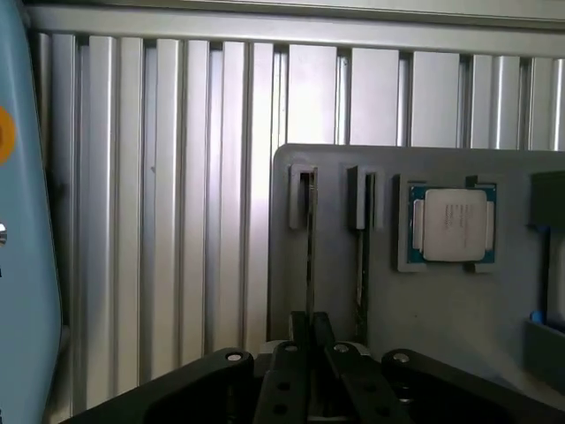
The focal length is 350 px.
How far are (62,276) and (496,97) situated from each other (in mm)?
297

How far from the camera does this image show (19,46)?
0.556 feet

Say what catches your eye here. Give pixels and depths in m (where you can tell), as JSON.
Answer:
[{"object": "ram", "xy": [311, 248]}, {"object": "grey slotted fixture", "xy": [441, 319], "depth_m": 0.214}, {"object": "processor", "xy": [452, 225], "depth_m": 0.200}]

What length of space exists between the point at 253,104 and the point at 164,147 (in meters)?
0.061

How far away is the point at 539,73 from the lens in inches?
8.86

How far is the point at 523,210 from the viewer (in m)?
0.215

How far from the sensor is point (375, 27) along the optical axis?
218mm

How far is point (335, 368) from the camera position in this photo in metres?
0.096

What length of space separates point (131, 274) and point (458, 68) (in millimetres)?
245

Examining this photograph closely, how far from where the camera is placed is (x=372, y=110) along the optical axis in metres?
0.218

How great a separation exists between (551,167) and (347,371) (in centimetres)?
20.9

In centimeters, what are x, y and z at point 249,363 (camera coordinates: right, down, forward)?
(-0.9, 4.2, 9.9)

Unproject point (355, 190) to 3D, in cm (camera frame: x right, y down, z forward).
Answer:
(4.1, -1.4, 19.2)

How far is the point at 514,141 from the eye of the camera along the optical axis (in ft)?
0.733

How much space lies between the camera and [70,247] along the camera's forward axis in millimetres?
210

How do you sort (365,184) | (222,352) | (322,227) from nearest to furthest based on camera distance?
(222,352) < (365,184) < (322,227)

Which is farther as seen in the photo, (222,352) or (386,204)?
(386,204)

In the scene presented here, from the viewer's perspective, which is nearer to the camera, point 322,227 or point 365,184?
point 365,184
